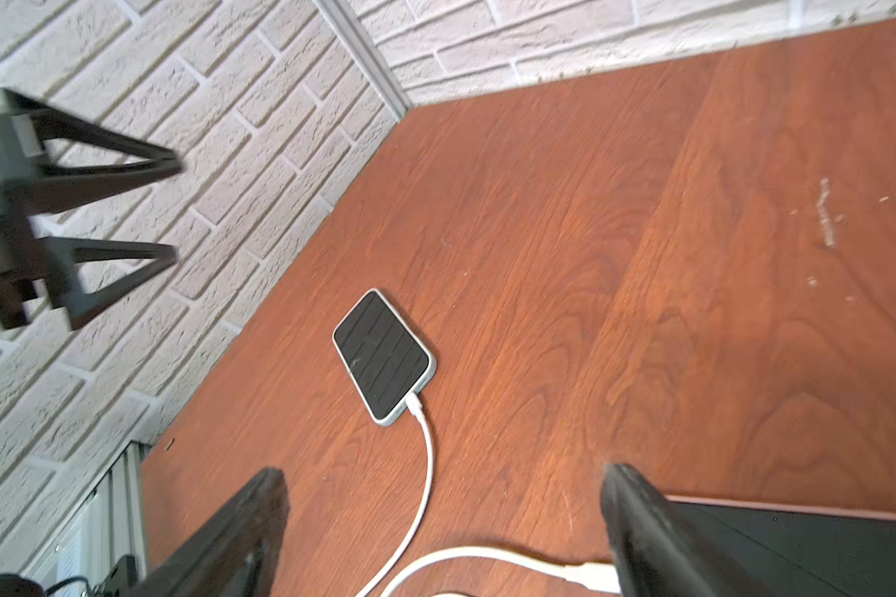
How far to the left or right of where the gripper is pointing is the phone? 0.059 m left
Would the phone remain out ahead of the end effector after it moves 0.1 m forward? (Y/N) Y
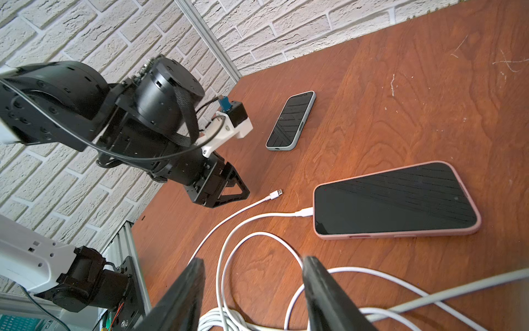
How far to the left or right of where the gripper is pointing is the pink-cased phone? 0.179 m right
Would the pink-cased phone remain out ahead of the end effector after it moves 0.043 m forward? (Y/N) Y
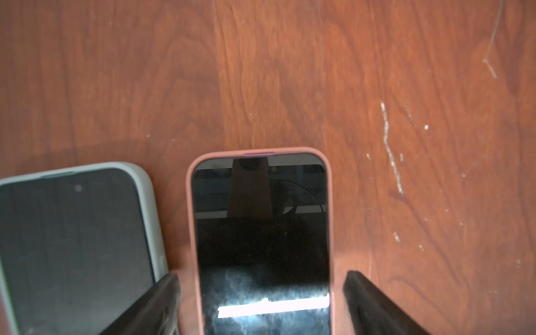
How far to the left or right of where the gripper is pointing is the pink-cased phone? 0.004 m left
